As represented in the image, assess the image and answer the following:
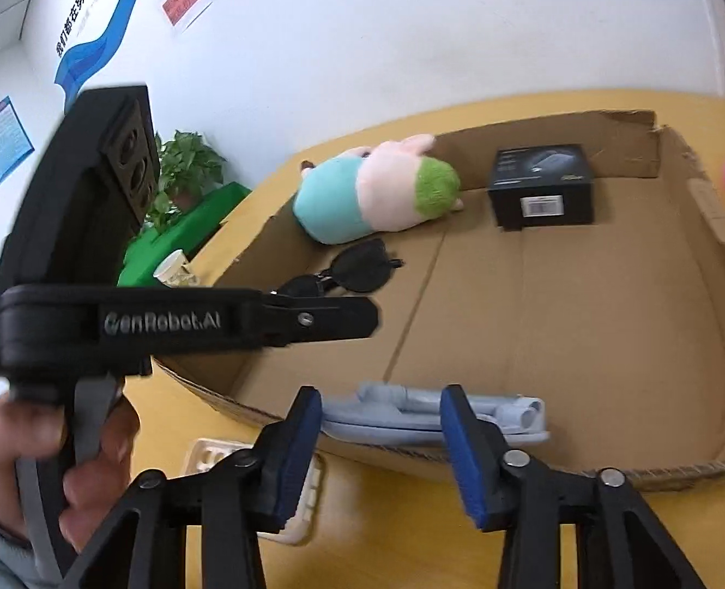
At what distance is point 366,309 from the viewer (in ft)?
0.463

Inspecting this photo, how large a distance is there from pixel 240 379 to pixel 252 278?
0.106m

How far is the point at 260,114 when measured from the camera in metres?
0.972

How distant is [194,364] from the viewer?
286mm

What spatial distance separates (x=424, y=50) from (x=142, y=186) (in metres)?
0.798

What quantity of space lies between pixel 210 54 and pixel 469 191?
3.416 ft

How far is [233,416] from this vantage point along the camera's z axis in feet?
0.900

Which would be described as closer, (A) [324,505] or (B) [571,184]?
(A) [324,505]

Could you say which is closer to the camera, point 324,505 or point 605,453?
point 605,453

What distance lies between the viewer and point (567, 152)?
270 millimetres

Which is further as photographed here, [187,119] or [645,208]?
[187,119]

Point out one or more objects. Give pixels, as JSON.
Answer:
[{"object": "pale grey-blue folded holder", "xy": [435, 413]}]

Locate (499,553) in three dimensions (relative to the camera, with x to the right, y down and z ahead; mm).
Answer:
(71, 138, 128)

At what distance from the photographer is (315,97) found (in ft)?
2.829

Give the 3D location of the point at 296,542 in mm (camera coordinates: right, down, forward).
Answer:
(-48, 167, 179)

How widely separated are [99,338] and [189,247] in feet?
3.971

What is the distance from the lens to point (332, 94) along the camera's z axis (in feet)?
2.749

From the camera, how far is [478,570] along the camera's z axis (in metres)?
0.125
